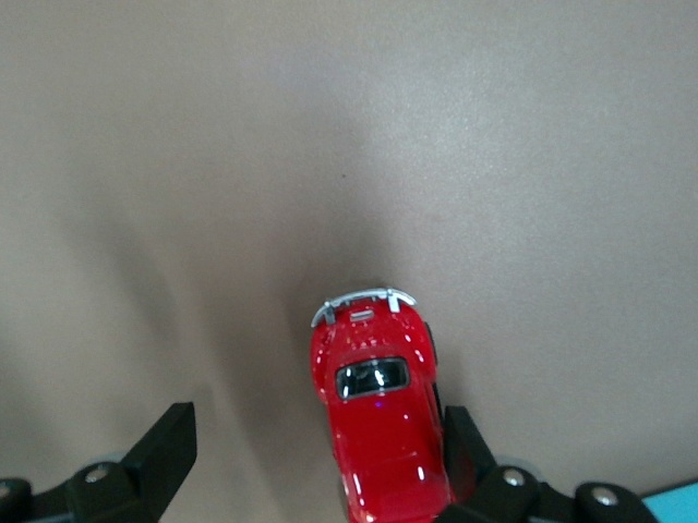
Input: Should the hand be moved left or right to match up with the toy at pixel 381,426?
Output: Right, as far as I can tell.
